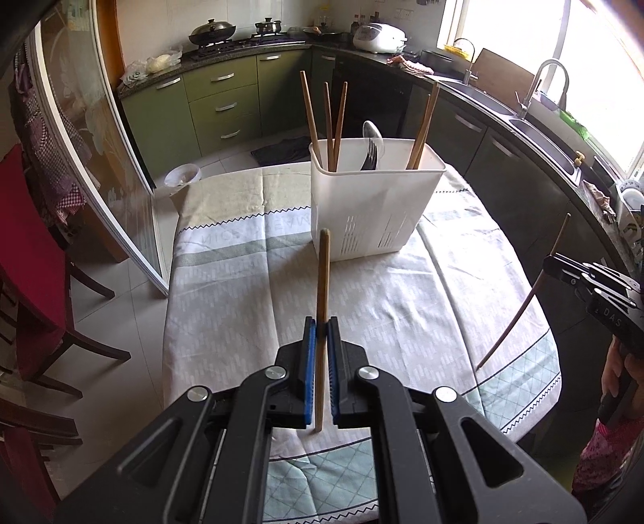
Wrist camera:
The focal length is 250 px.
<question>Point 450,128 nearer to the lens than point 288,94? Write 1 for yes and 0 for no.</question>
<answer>1</answer>
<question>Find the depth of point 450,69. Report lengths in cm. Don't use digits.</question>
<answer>Ninety-five centimetres.</answer>
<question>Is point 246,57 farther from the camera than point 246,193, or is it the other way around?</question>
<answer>Point 246,57.</answer>
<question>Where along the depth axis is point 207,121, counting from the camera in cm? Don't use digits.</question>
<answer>One hundred thirty centimetres.</answer>
